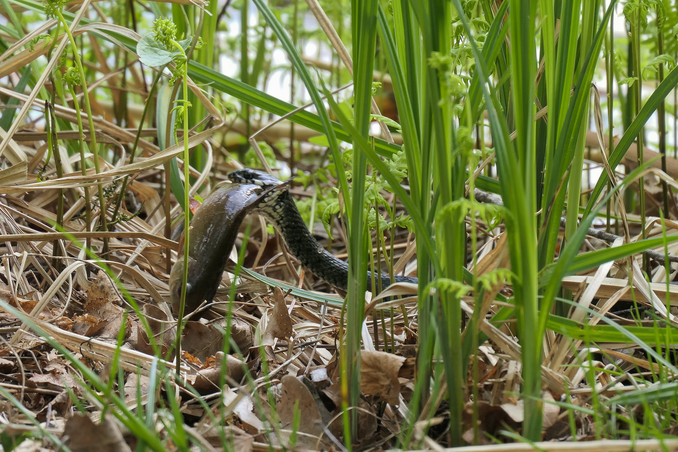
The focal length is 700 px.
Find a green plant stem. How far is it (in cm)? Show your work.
Pixel: (187, 208)
Edges: (176, 371), (181, 48)
Size in the image = sqrt((181 - 176)**2 + (371 - 48)**2) = 323 px
Physical size ~ 16.4 cm
Distance = focal length * physical size / size in the image = 700 * 16.4 / 323 = 35.5 cm
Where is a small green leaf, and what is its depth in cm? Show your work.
Pixel: (155, 51)
Edges: (136, 48), (180, 55)
Size in the image = sqrt((180 - 136)**2 + (55 - 48)**2) = 45 px
Physical size ~ 2.3 cm
Distance = focal length * physical size / size in the image = 700 * 2.3 / 45 = 35.8 cm
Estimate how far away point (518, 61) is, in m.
0.312
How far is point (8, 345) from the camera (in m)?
0.393
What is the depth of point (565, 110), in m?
0.358
